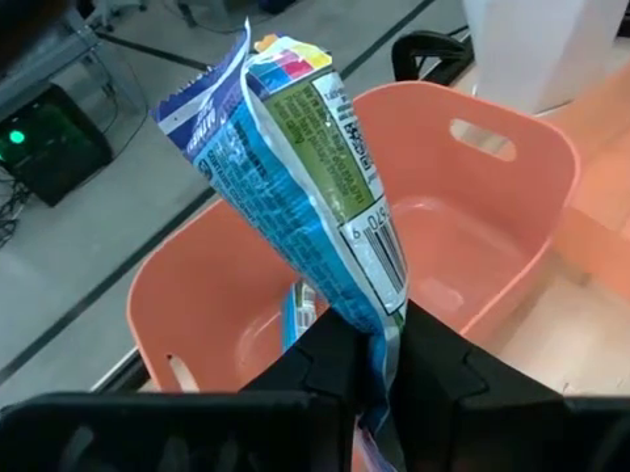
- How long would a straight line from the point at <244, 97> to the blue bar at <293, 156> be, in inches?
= 0.5
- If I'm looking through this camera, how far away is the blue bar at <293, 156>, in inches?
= 2.8
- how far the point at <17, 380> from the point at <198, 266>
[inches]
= 66.5
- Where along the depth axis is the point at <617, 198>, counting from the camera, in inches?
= 13.3
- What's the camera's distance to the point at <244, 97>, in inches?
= 2.8
